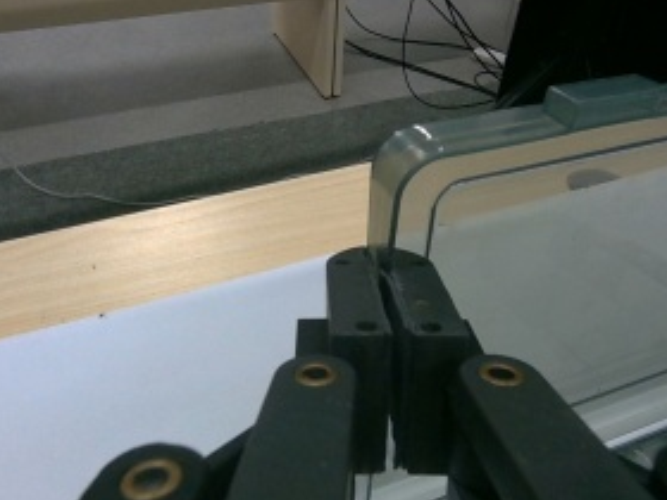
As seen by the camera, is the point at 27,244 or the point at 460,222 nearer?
the point at 460,222

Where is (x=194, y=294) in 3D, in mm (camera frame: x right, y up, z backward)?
(-75, -24, -279)

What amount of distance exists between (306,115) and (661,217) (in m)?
1.584

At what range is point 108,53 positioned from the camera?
1913 millimetres

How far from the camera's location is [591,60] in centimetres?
123.4

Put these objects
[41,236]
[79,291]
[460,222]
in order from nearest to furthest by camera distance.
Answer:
[460,222], [79,291], [41,236]

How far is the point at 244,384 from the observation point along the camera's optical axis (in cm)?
24.2

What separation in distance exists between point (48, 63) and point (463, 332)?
2.153m

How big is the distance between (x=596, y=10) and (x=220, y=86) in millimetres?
1160

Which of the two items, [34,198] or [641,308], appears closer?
[641,308]

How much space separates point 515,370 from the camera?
0.071 metres

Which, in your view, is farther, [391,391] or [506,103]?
[506,103]

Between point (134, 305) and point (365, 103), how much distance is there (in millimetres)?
1545

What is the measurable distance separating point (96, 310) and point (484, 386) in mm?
275

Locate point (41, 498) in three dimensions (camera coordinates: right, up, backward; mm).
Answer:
(-116, -99, -202)

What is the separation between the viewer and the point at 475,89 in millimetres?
1826

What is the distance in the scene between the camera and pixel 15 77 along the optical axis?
175.6 cm

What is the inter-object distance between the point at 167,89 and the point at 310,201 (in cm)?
157.3

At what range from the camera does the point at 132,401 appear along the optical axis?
23.3cm

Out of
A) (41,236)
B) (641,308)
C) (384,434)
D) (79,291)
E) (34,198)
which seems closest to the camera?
(384,434)

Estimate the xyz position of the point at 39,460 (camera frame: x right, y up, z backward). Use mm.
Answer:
(-123, -88, -213)

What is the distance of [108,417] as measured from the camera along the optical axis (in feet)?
0.746

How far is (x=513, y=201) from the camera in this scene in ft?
0.386
